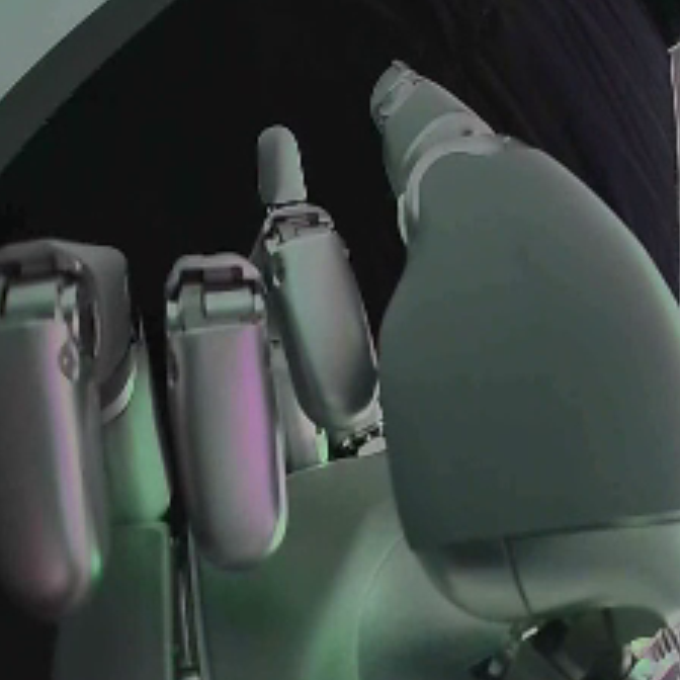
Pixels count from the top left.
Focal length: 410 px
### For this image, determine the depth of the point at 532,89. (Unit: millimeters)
about 939 millimetres

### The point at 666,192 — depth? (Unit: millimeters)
about 1378 millimetres

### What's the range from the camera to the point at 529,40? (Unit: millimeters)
about 968 millimetres

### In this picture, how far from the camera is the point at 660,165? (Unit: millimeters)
about 1380 millimetres

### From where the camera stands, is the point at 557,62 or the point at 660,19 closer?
the point at 557,62

